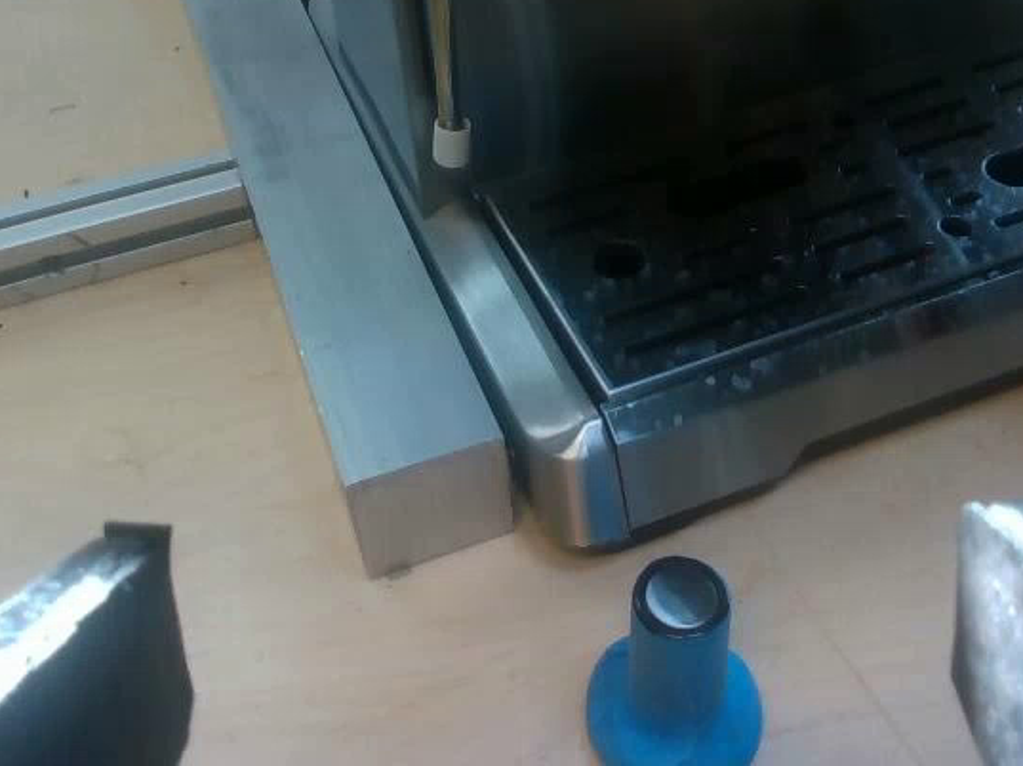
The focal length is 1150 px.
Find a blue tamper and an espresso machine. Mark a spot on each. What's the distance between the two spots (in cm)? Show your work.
Blue tamper: pixel (673, 698), depth ≈ 30.3 cm
Espresso machine: pixel (745, 138), depth ≈ 43.9 cm
Gap in the image plane ≈ 17.6 cm
Depth gap = 43.9 - 30.3 = 13.6 cm
Total distance = √(gap in the image plane² + depth gap²) = √(17.6² + 13.6²) = 22.2 cm
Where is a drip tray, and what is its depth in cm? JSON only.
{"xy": [860, 199], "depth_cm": 41.3}
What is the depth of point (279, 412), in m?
0.434
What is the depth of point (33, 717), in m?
0.090
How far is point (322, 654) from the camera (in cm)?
36.2
